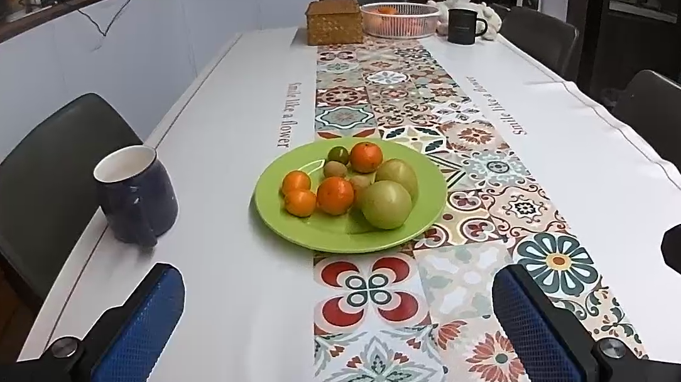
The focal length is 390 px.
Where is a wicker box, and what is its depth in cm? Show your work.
Pixel: (333, 20)
Opposite edges: (306, 22), (361, 21)
Size in the image = √((361 − 306)² + (22 − 21)²) = 55 px
Actual size ≈ 15.2 cm
Distance = focal length × actual size ÷ size in the image = 390 × 15.2 ÷ 55 = 107.8 cm
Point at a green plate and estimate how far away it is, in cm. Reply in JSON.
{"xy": [319, 232], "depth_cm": 38.5}
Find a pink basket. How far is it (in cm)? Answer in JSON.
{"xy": [403, 20], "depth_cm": 104.6}
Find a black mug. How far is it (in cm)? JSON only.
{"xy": [138, 204], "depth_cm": 34.6}
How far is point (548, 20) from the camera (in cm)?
92.2
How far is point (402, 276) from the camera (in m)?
0.345
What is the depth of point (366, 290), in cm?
33.3
